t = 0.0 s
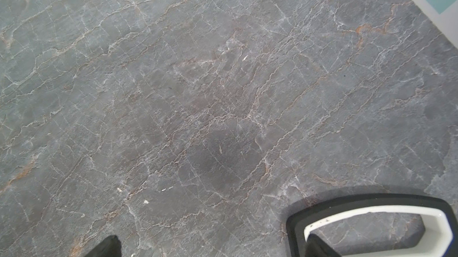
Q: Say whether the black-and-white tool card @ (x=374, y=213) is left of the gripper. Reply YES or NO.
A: NO
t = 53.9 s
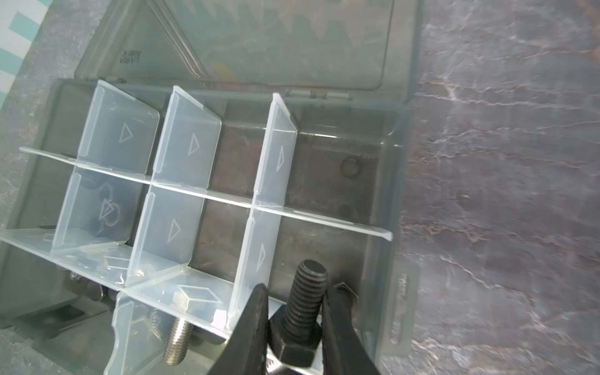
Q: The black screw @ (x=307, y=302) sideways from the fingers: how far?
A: 0.2 in right
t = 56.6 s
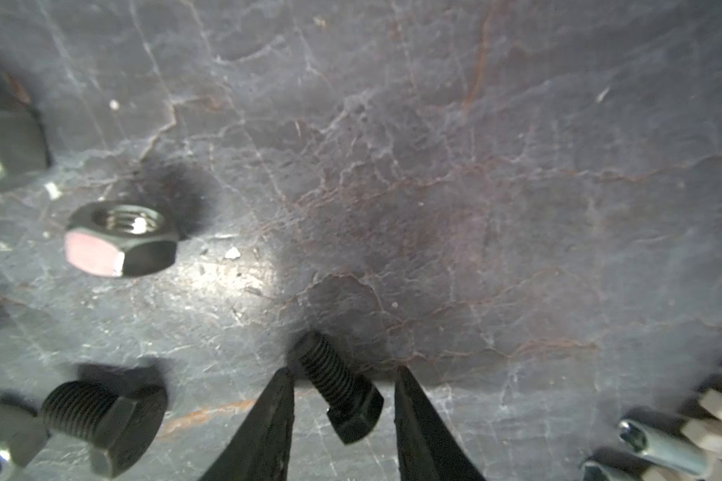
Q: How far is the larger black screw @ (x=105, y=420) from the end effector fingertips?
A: 3.0 in
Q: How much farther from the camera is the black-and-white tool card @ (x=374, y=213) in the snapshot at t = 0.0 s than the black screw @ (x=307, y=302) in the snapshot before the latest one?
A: 3.5 in
